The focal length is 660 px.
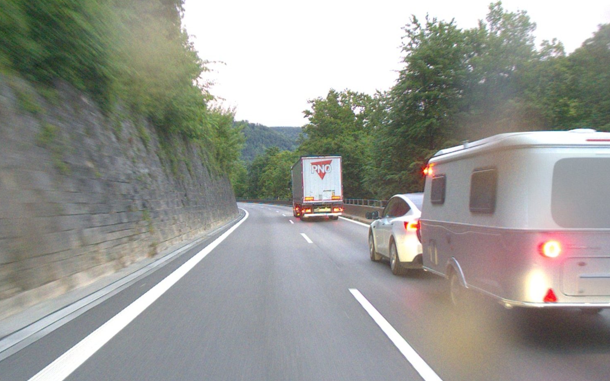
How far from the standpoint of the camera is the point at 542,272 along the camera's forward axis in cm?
615

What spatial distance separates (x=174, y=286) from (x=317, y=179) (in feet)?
94.8

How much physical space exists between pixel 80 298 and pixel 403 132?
186 ft

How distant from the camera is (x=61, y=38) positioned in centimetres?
1357

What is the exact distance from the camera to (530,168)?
21.0ft

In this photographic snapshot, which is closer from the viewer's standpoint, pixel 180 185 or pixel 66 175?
pixel 66 175

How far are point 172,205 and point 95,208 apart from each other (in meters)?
10.5

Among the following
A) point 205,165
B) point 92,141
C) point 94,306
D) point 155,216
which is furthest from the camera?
point 205,165

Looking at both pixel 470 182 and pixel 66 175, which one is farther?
pixel 66 175

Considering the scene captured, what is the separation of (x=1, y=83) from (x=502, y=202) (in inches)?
300

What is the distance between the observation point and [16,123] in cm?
1054

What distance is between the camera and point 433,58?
63626 millimetres

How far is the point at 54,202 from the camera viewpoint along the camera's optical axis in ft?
37.0

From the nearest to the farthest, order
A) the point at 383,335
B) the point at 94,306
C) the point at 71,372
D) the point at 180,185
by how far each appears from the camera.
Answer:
1. the point at 71,372
2. the point at 383,335
3. the point at 94,306
4. the point at 180,185

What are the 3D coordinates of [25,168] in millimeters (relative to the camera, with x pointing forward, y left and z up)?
(10413, 4431, 336)

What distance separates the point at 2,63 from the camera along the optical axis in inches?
423

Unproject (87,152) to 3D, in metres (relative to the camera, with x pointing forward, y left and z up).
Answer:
(14.48, 4.78, 0.79)

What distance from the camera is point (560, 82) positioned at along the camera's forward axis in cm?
6438

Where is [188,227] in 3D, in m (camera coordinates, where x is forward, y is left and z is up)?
(27.00, 4.75, -1.43)

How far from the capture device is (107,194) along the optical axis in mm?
15141

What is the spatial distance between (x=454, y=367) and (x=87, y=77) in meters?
12.8

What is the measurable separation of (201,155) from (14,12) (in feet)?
101
